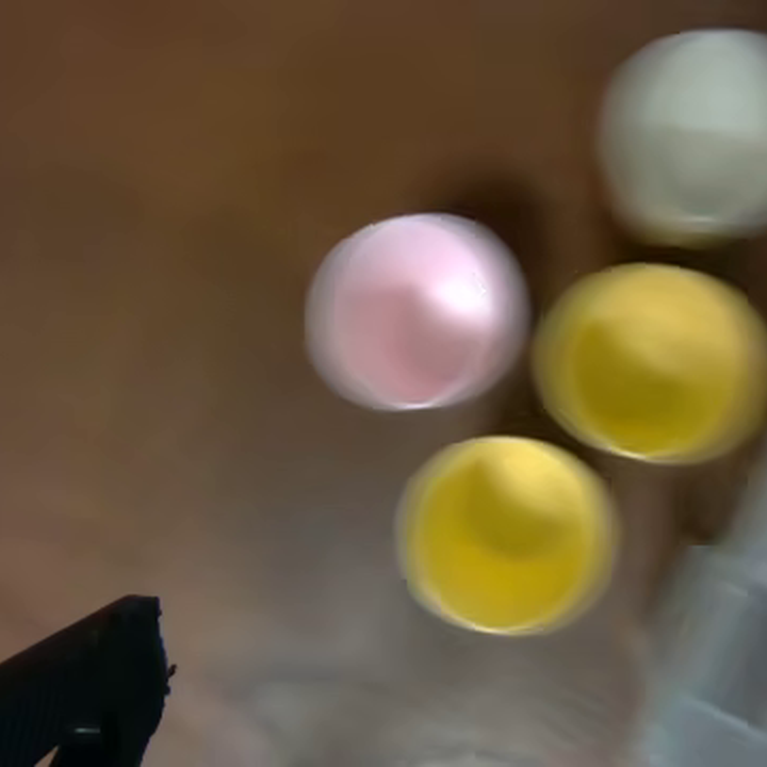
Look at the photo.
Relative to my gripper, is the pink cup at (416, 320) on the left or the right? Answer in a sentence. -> Horizontally, the pink cup at (416, 320) is offset from the gripper to the left.
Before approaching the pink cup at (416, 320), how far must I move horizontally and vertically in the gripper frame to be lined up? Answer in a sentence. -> It's 0.027m to the left and 0.033m down in the gripper's frame.
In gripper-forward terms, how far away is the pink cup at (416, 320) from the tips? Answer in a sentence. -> The forward distance from the fingertips along the tool axis to the pink cup at (416, 320) is 0.207m.
